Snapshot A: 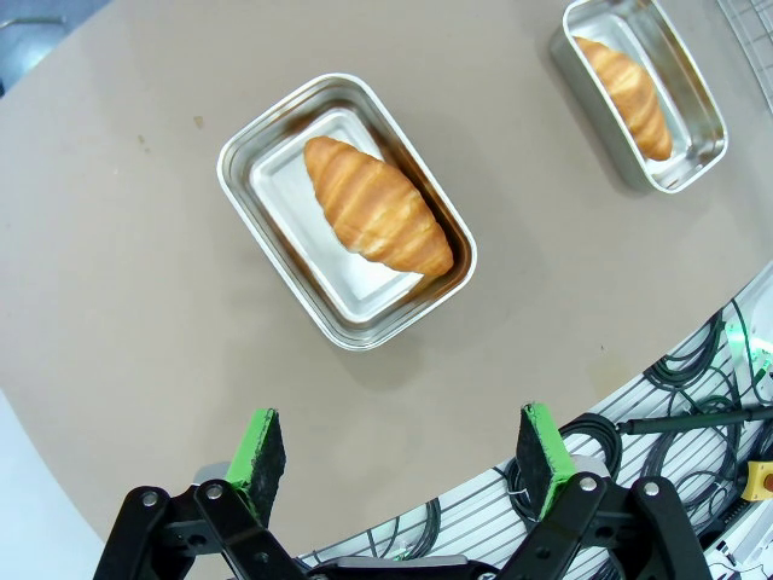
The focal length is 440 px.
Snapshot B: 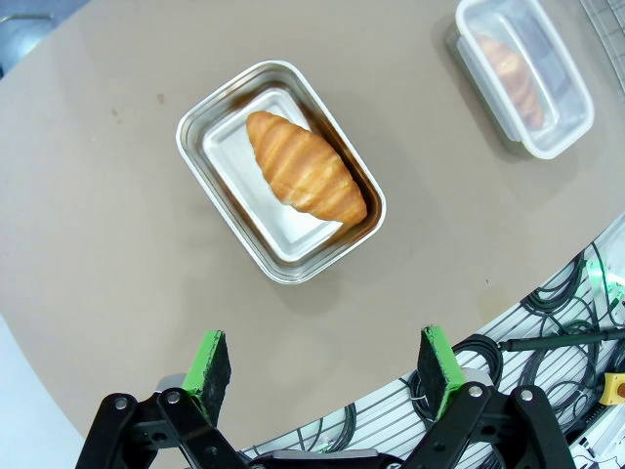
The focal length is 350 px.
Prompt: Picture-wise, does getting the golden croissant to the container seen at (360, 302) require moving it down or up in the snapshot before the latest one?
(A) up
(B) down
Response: (B) down

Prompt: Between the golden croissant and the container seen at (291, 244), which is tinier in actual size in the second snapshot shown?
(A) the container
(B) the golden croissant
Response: (B) the golden croissant

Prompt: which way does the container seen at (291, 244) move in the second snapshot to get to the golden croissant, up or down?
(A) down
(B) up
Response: (B) up

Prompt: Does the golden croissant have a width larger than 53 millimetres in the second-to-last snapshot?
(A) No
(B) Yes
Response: (B) Yes

